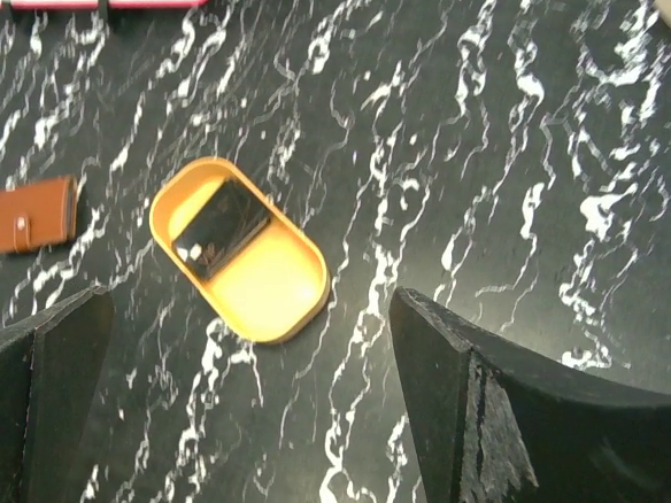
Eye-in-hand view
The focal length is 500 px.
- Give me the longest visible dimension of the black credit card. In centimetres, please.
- In real life, the black credit card is about 9.3 centimeters long.
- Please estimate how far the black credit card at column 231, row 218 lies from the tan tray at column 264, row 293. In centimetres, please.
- The tan tray at column 264, row 293 lies at a distance from the black credit card at column 231, row 218 of about 7.9 centimeters.
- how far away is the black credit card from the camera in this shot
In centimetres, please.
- Judging by eye, the black credit card is 48.2 centimeters from the camera.
